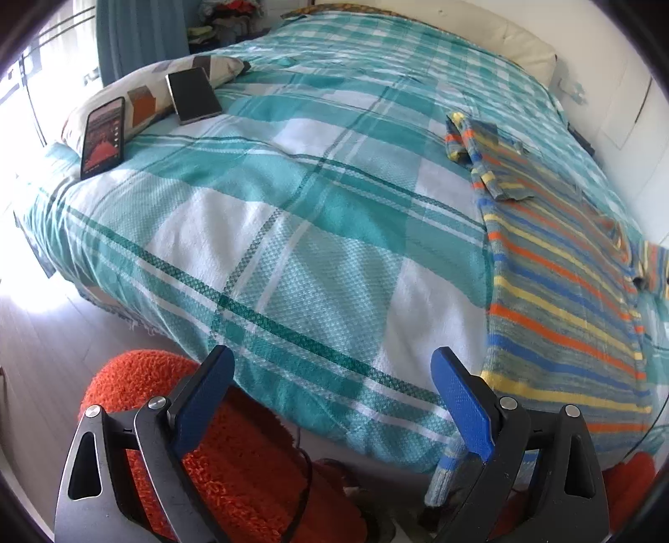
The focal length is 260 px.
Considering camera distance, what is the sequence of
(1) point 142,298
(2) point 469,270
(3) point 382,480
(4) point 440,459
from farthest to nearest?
(3) point 382,480
(2) point 469,270
(1) point 142,298
(4) point 440,459

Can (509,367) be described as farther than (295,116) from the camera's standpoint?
No

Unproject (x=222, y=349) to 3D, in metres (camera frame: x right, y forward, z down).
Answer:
(-0.045, 0.098, 0.030)

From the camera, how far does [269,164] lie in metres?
0.218

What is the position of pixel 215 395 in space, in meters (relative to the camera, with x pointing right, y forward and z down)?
(-0.044, 0.085, 0.046)

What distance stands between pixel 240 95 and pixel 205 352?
416 millimetres

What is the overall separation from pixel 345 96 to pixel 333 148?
7.32 inches

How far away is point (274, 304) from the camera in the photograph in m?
0.140

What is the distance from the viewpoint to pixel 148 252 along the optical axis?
14.5 cm

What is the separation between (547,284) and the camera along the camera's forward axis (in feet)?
0.581

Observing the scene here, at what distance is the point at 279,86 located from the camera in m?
0.366

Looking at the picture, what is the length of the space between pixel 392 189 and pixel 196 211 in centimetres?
16.6

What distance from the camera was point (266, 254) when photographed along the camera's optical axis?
6.01 inches

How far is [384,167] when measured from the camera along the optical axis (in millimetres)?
235

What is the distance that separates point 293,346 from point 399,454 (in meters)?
0.097

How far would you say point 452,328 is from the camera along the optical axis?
145 millimetres

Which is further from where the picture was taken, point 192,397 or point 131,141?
point 131,141

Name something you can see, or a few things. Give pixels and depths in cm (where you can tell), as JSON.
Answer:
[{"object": "blue curtain", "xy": [138, 37]}, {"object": "orange rug", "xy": [234, 450]}, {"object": "pale floor", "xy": [37, 346]}, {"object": "bed", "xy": [292, 233], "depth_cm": 16.3}]
